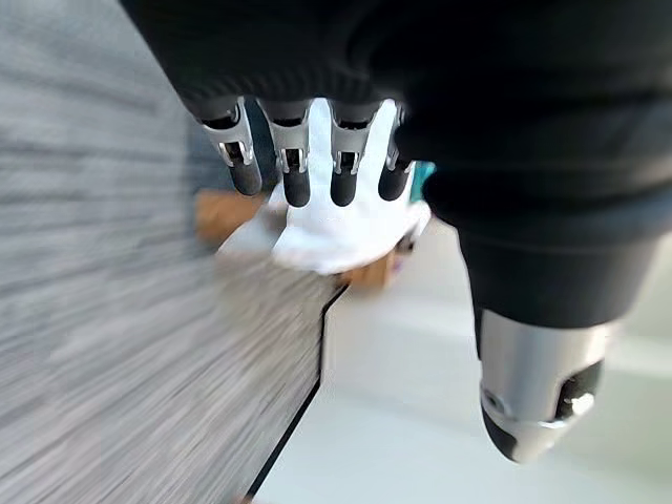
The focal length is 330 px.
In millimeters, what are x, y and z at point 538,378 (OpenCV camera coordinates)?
(55, 30, 92)

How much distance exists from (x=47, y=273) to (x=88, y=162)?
0.231 meters

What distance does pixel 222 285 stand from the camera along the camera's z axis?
1.112m

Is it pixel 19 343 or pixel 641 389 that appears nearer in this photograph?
pixel 19 343

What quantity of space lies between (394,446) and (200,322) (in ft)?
4.322

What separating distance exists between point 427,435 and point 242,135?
206.0cm

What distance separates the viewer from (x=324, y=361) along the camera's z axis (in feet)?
7.104

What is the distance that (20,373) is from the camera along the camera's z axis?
606 millimetres

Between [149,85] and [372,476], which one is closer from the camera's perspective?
[149,85]

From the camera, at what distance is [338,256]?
0.804m

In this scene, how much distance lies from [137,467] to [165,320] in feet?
1.337

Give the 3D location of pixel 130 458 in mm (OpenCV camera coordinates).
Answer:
(-564, 498, 879)

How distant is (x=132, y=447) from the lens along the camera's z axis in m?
0.877

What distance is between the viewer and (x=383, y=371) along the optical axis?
2.070 metres

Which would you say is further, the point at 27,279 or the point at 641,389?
the point at 641,389

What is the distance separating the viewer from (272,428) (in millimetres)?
1665

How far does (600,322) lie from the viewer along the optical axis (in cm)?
7.8

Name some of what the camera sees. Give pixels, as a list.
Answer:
- bed [352, 226]
